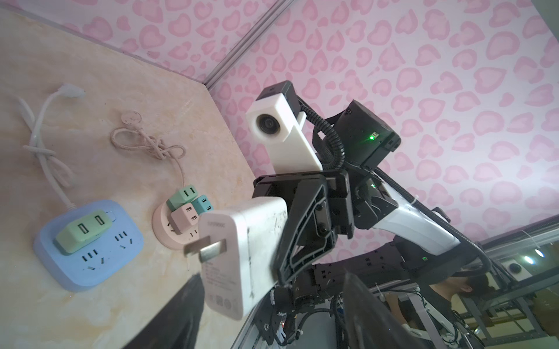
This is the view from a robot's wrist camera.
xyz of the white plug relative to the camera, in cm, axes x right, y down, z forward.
(-1.7, 4.0, 10.2)

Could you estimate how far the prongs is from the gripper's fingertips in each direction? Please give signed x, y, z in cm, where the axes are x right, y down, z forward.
(-3.3, -1.5, 0.4)

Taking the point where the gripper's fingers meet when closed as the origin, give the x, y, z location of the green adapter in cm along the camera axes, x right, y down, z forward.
(-22.0, 1.1, 13.3)

